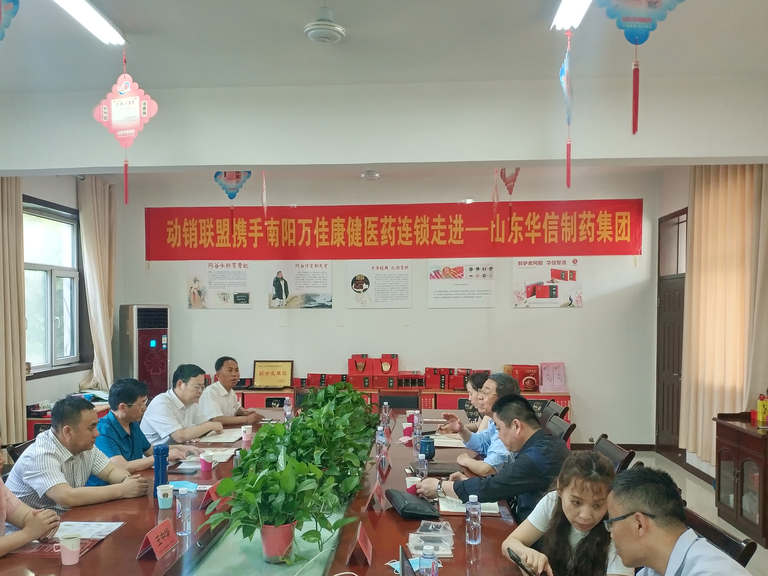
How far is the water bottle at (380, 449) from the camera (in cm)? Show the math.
Endpoints: (380, 425), (382, 468)
Physical size ≈ 27.4 cm
Size in pixels = √((382 − 380)² + (468 − 425)²) = 43 px
Focal length ≈ 820 px
Distance = focal length × physical size / size in pixels = 820 × 27.4 / 43 = 522.5 cm
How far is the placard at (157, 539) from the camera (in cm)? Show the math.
Endpoints: (137, 559), (173, 527)
Physical size ≈ 17.7 cm
Size in pixels = √((173 − 137)² + (559 − 527)²) = 48 px
Distance = focal length × physical size / size in pixels = 820 × 17.7 / 48 = 302.4 cm
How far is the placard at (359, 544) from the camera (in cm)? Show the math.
Endpoints: (362, 521), (356, 565)
Physical size ≈ 16.6 cm
Size in pixels = √((362 − 356)² + (565 − 521)²) = 44 px
Distance = focal length × physical size / size in pixels = 820 × 16.6 / 44 = 309.4 cm
